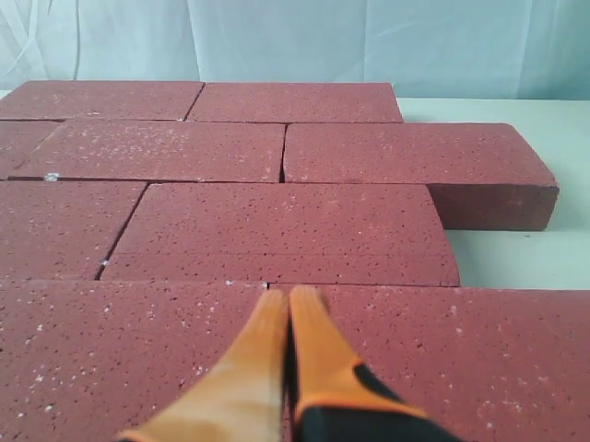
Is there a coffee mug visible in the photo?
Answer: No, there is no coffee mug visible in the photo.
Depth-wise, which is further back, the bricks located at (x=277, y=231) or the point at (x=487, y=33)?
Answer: That would be the point at (x=487, y=33).
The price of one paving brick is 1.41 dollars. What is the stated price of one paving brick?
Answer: The stated price of one paving brick is 1.41 dollars.
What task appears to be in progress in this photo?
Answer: The gripper appears to be laying out red bricks in a staggered pattern.
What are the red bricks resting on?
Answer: The red bricks are resting on a pale, light-coloured surface.
